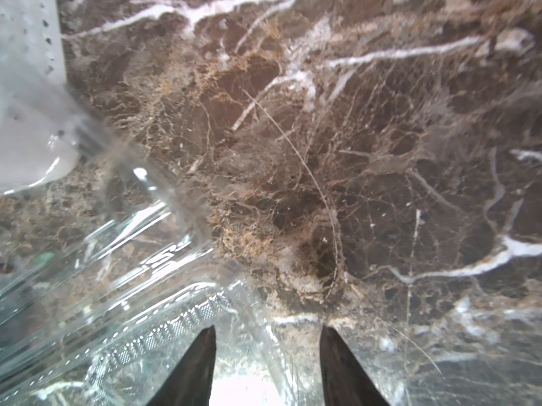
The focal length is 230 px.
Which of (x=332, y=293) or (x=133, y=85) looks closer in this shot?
(x=332, y=293)

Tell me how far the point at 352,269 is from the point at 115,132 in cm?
18.3

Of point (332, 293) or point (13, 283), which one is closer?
point (332, 293)

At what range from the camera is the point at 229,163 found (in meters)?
0.149

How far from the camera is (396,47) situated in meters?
0.137

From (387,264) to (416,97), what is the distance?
0.090 m

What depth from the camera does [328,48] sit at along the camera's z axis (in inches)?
5.63

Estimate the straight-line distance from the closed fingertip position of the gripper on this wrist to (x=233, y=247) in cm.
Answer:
6.1

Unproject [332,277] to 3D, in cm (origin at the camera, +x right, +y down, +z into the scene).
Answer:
(3.6, 4.1, 13.5)

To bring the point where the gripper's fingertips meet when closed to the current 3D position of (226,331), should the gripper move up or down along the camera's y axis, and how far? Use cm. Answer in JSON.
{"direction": "down", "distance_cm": 2.4}

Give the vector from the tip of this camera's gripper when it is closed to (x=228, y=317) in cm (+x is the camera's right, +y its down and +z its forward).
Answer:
(-2.5, 1.5, 4.9)

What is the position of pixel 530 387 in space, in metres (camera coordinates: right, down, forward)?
(0.132, 0.088, 0.117)

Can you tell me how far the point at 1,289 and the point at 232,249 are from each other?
193 millimetres

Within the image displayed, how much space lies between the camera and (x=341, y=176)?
0.137 metres

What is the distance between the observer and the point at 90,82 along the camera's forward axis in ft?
0.554

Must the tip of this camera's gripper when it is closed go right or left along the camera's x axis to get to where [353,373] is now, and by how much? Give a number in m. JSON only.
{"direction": "right", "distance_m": 0.027}

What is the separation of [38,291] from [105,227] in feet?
0.244

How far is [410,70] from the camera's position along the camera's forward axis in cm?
13.5

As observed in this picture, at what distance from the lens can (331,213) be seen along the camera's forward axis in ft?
0.449

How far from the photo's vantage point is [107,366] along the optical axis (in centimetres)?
15.4

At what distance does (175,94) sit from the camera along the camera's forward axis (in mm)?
157

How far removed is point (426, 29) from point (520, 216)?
0.354ft

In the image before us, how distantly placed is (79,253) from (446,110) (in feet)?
0.834

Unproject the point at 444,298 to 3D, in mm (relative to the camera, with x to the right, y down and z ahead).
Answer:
(94, 48, 125)

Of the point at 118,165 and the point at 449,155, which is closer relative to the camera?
the point at 449,155
